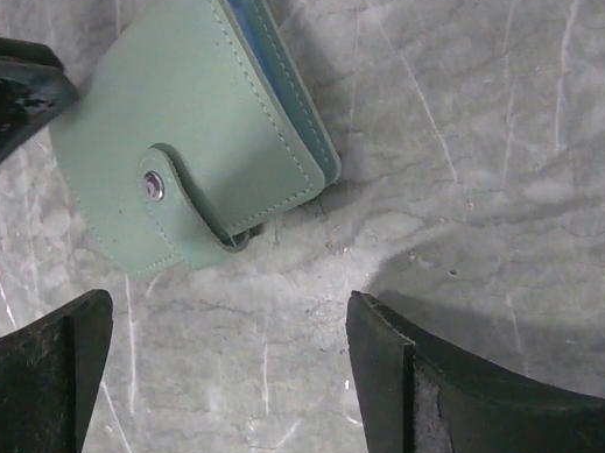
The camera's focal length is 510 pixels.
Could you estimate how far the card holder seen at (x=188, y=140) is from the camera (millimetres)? Maybe 151 millimetres.
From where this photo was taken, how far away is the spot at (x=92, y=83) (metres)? About 0.173 metres from the camera.
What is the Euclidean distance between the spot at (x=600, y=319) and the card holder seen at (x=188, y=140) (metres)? Estimated: 0.118 metres.
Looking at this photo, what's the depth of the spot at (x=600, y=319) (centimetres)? Estimated at 12.5 centimetres.
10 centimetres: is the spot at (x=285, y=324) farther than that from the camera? yes
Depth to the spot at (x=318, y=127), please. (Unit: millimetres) The camera is 145 millimetres from the spot at (x=318, y=127).
